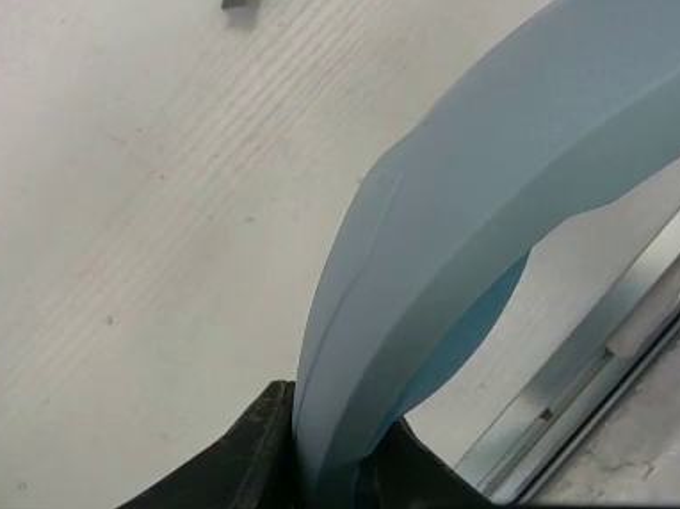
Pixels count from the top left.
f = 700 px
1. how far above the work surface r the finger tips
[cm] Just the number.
15.8
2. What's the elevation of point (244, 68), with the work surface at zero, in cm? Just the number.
0.0
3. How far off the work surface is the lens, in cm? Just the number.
30.5
